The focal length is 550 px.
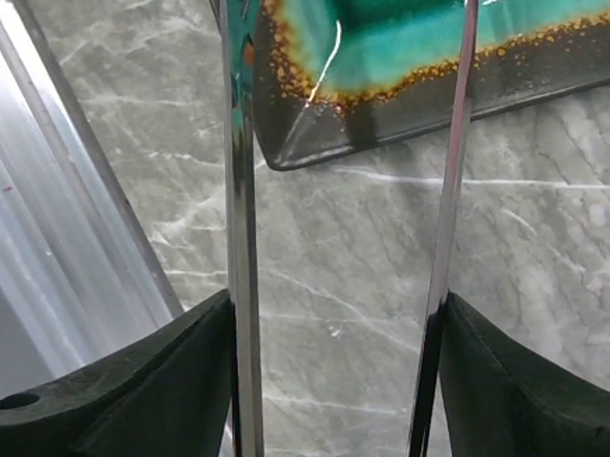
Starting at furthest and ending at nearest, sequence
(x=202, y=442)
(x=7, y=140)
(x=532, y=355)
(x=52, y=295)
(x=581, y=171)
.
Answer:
(x=52, y=295) > (x=7, y=140) > (x=581, y=171) > (x=202, y=442) > (x=532, y=355)

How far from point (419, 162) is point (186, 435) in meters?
0.16

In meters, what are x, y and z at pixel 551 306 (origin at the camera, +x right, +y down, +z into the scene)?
(0.113, 0.036, 0.242)

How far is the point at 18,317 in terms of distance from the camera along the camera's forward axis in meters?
0.32

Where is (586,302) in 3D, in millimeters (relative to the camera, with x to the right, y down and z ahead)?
(128, 34, 238)

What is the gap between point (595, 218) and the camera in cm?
22.5

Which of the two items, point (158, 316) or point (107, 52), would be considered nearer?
point (107, 52)

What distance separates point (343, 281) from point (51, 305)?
164 mm

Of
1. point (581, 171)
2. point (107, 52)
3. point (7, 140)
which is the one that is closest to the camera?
point (581, 171)

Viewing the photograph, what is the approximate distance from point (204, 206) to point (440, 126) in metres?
0.12

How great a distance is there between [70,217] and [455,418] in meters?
0.23

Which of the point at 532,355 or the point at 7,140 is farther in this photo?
the point at 7,140

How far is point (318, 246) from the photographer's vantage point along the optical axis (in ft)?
0.86

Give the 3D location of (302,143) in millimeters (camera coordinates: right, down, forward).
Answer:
(0, -34, 222)

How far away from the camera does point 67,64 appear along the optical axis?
0.26 meters

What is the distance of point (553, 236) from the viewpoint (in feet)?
0.76

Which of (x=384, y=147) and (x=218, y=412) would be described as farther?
(x=384, y=147)

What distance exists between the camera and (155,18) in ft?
0.80

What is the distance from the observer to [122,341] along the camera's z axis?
309mm

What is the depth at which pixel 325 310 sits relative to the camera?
27.2 centimetres

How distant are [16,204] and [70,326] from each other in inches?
2.80

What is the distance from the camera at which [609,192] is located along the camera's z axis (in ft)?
0.72

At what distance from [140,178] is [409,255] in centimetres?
13.4
